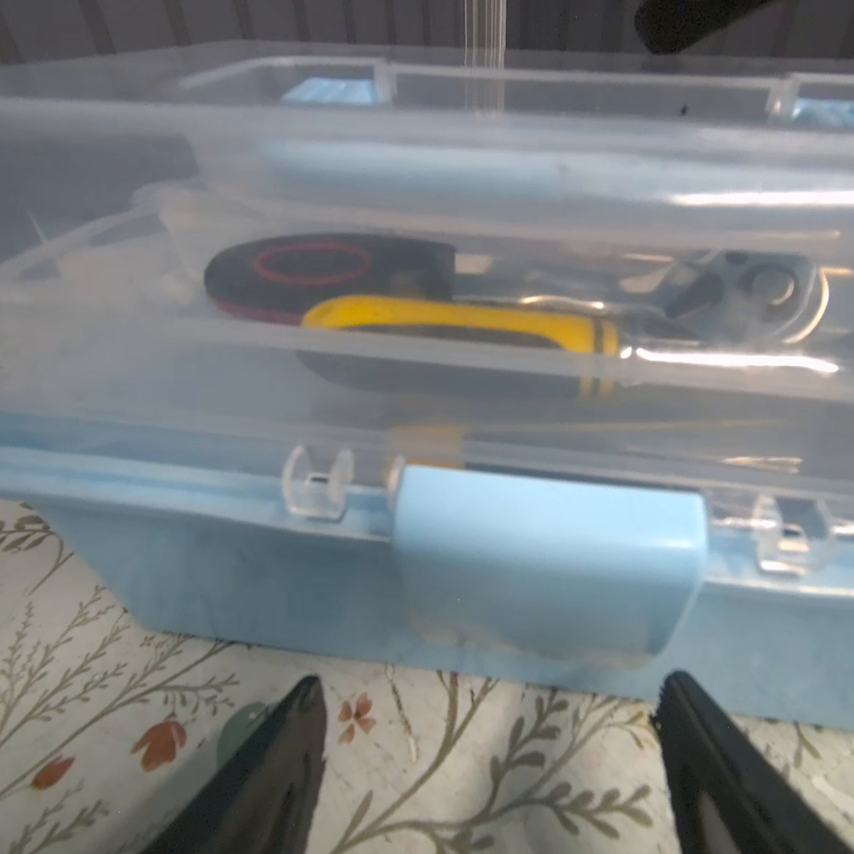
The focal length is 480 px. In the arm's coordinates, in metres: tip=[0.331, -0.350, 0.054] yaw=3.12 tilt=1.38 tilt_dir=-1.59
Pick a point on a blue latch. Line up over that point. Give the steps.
Blue latch: pixel (548, 563)
Spot straight below the gripper: (491, 786)
Error right in the image ≈ 0.009 m
Error up in the image ≈ 0.003 m
Image right, in the arm's axes = (cos(yaw), sin(yaw)) = (cos(3.12), sin(3.12)) = (-1.000, 0.022)
Image up, in the arm's axes = (-sin(yaw), cos(yaw)) = (-0.022, -1.000)
Move = error right × image right + error up × image up = 0.009 × (-1.000, 0.022) + 0.003 × (-0.022, -1.000) = (-0.009, -0.003) m
Target = tip + move = (0.331, -0.350) + (-0.009, -0.003) = (0.322, -0.353) m
Distance to move = √((-0.009)² + (-0.003)²) = 0.009 m
Lined up already (within 0.02 m)? 0.009 < 0.02, so yes
